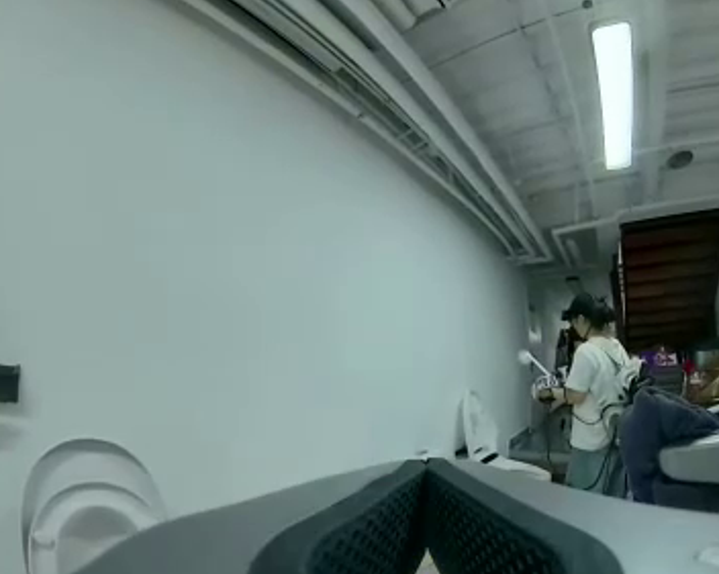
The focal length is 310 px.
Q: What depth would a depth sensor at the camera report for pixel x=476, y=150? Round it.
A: Approximately 170 centimeters
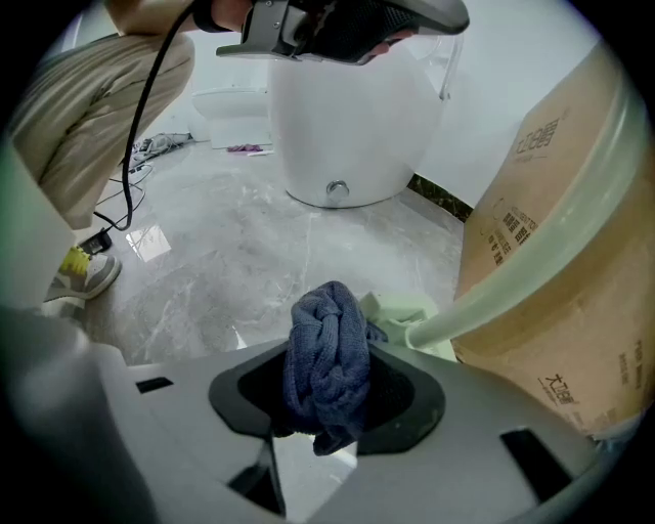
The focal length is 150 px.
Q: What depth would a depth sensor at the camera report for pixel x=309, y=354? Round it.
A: Approximately 8 centimeters
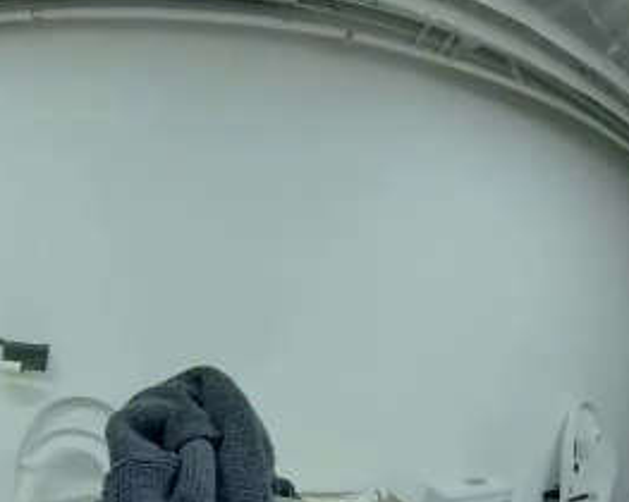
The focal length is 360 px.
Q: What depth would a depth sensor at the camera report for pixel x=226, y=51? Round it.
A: Approximately 139 centimeters
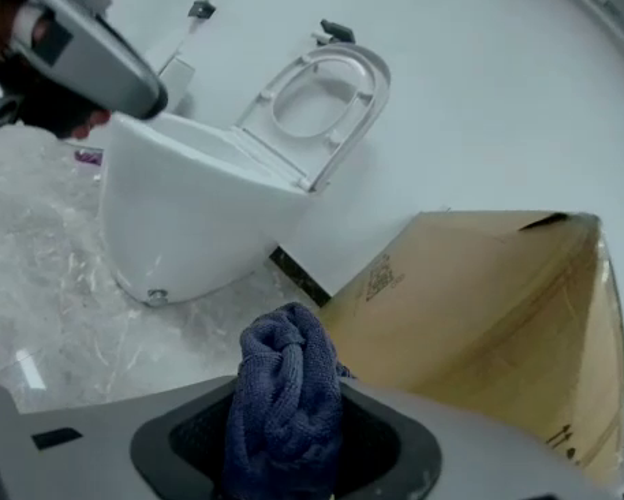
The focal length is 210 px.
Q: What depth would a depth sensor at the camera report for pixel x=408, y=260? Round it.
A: Approximately 39 centimeters
